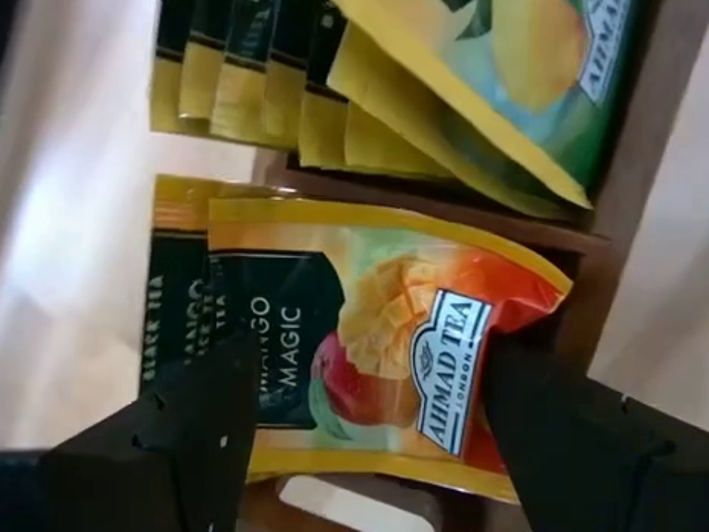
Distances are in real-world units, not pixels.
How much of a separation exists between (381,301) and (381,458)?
34 mm

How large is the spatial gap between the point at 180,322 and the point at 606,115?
91mm

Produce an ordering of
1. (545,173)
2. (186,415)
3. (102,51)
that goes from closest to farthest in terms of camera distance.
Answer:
(186,415) < (545,173) < (102,51)

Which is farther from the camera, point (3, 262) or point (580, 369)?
point (3, 262)

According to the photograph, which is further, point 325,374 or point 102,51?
point 102,51

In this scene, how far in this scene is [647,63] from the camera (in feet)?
0.30

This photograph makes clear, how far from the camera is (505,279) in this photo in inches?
3.70

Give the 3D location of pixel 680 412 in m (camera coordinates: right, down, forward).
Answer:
(0.095, 0.043, 0.148)

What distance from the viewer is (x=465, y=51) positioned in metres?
0.08

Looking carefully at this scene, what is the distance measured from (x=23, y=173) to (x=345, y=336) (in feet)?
0.53

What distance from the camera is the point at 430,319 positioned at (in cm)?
9.7

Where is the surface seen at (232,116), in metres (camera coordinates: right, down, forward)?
(-0.025, -0.031, 0.101)

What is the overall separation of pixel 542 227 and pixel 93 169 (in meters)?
0.16

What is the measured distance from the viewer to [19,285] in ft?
0.64

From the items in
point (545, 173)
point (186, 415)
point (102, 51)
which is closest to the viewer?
point (186, 415)

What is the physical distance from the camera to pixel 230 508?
0.08 metres

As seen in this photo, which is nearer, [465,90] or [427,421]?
[465,90]

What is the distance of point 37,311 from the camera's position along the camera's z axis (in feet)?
0.64

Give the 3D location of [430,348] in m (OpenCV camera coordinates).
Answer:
(0.015, 0.016, 0.098)

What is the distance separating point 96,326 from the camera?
7.49 inches

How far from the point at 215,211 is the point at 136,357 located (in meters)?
0.12

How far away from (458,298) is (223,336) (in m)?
0.05

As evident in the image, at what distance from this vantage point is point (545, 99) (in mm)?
85
